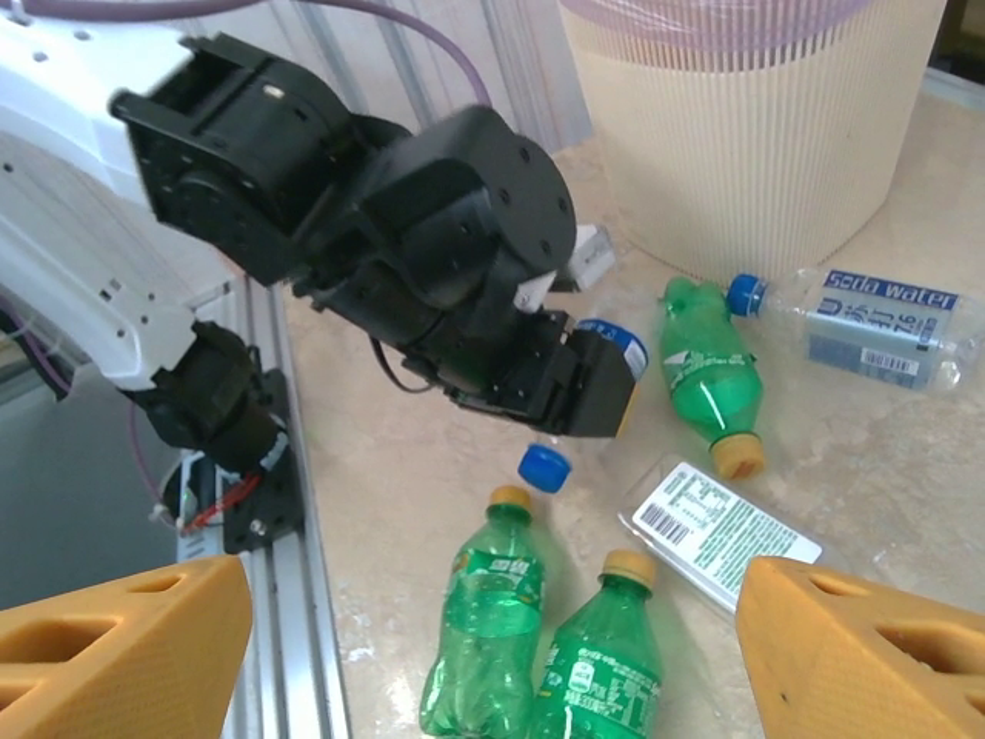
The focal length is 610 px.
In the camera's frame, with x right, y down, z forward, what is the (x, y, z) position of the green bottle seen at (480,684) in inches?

(-0.2, 7.1, 13.4)

